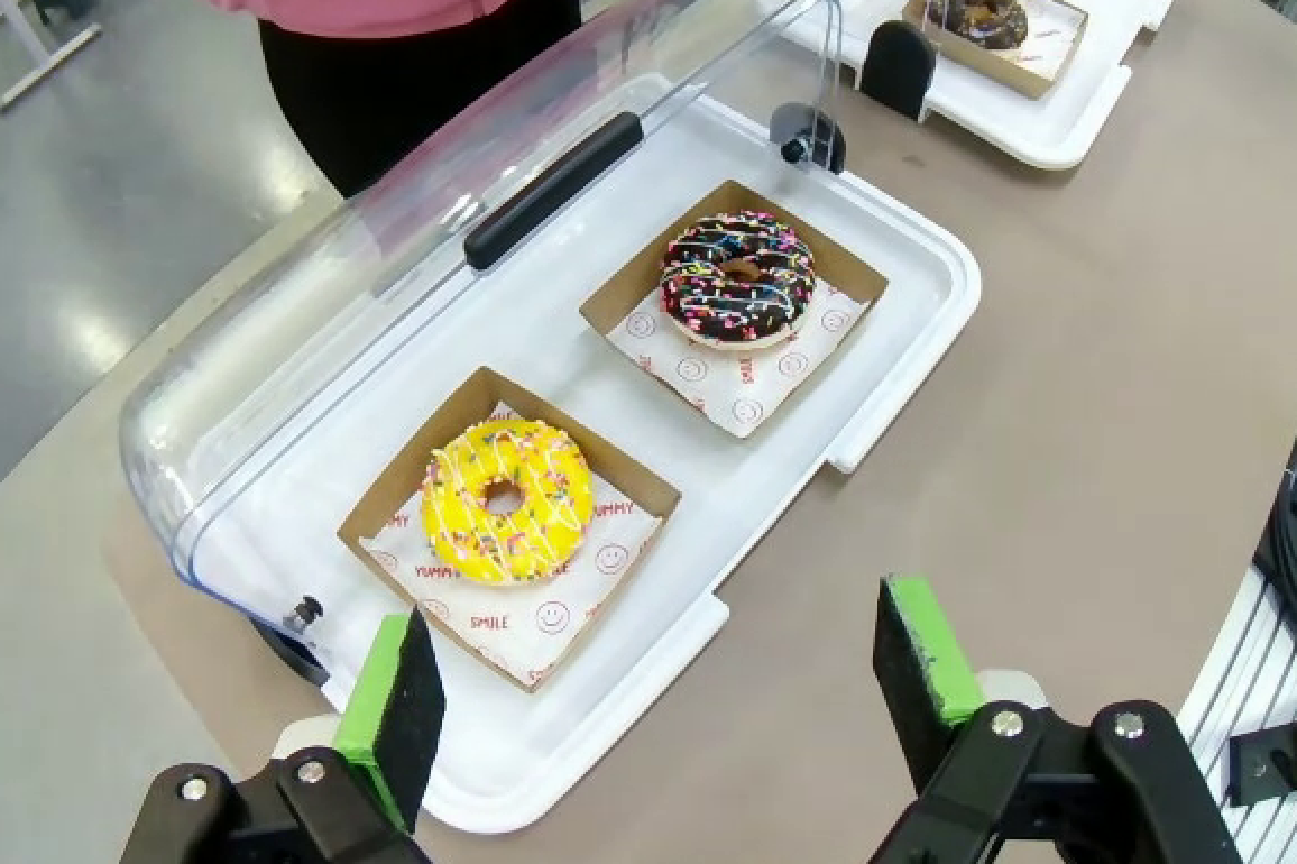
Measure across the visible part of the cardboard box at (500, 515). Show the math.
Actual span ~ 14.1 cm
Opposite edges: (406, 445), (609, 597)
Apparent span = sqrt((609 - 406)**2 + (597 - 445)**2) = 254 px
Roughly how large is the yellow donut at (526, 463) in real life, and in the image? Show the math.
Actual span ~ 9.2 cm
Opposite edges: (422, 502), (593, 502)
Apparent span = 593 - 422 = 171 px
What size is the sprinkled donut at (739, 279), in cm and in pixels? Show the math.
Actual span ~ 9.2 cm
Opposite edges: (660, 279), (815, 279)
Apparent span = 815 - 660 = 155 px
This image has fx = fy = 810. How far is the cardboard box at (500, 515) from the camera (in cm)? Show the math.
Depth = focal length * actual span / apparent span = 810 * 14.1 / 254 = 45.0 cm
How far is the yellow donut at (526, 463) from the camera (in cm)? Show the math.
Depth = focal length * actual span / apparent span = 810 * 9.2 / 171 = 43.6 cm
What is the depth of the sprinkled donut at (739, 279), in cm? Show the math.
Depth = focal length * actual span / apparent span = 810 * 9.2 / 155 = 48.1 cm
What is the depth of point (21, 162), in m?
2.086
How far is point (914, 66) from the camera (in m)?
0.552
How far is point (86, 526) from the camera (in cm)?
143.0
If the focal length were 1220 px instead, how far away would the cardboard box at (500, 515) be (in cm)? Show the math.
Depth = focal length * actual span / apparent span = 1220 * 14.1 / 254 = 67.7 cm
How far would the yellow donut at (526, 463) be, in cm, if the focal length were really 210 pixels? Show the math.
Depth = focal length * actual span / apparent span = 210 * 9.2 / 171 = 11.3 cm
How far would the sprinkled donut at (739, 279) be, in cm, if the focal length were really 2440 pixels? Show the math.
Depth = focal length * actual span / apparent span = 2440 * 9.2 / 155 = 144.8 cm
